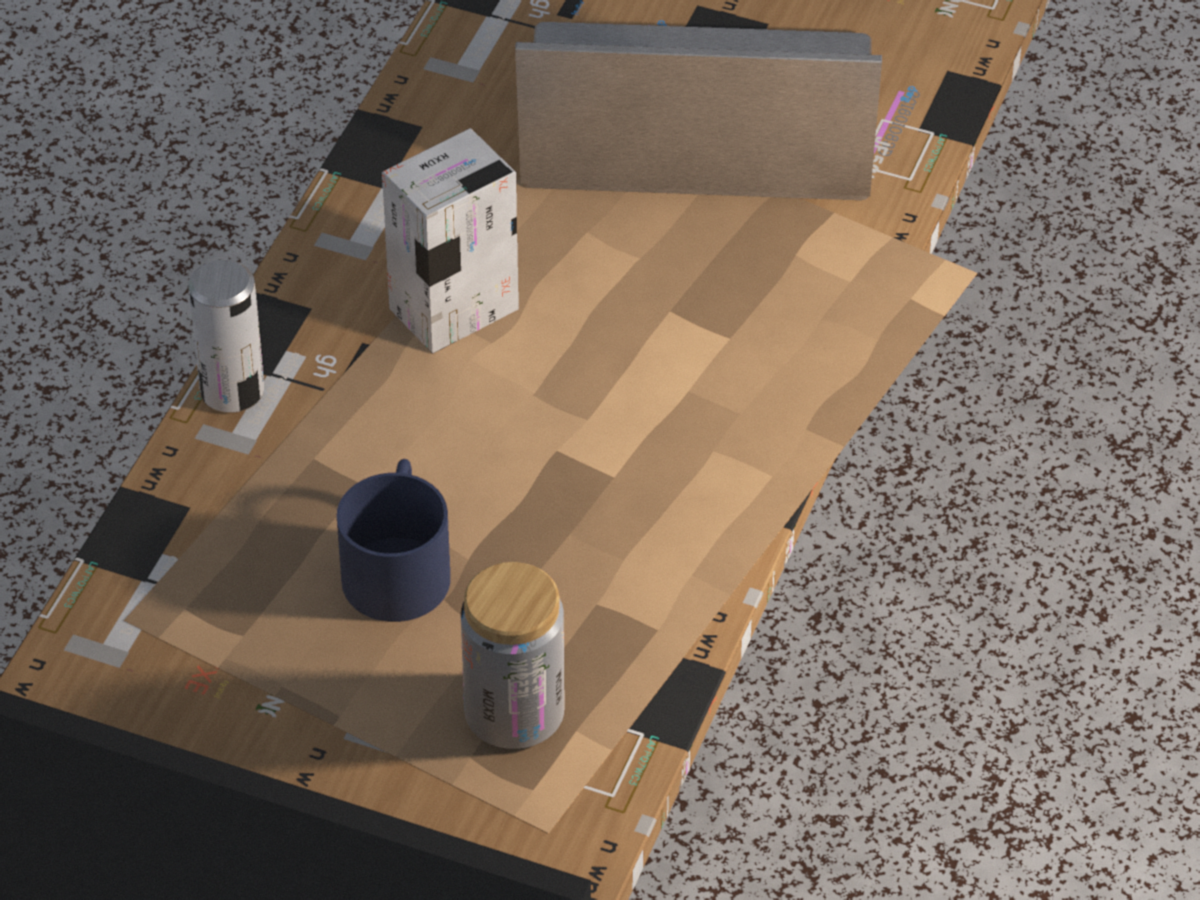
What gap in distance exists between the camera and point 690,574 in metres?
3.10

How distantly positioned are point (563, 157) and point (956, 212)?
1.19 meters

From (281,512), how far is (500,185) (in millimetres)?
320

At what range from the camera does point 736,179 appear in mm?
3366

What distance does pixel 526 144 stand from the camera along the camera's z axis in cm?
333.9

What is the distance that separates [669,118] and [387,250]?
0.879 ft

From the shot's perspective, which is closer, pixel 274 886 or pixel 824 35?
pixel 274 886

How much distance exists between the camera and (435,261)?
3.19 meters

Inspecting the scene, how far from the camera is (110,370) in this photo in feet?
14.07

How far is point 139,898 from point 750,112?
85.4 cm

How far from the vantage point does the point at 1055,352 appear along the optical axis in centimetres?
430.9

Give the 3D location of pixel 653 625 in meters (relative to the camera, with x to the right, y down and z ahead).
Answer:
(0.042, 0.138, 3.068)

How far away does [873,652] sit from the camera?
402.5 centimetres

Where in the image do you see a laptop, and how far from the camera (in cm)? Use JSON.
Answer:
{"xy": [697, 110], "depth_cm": 328.7}

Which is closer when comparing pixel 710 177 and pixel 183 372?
pixel 710 177

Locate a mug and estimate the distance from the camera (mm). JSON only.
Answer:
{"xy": [394, 545], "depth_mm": 3117}

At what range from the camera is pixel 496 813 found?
9.666 feet

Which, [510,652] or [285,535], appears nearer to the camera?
[510,652]

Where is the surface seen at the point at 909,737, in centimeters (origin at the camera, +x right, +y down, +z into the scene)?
(31.4, 29.2, 395.2)
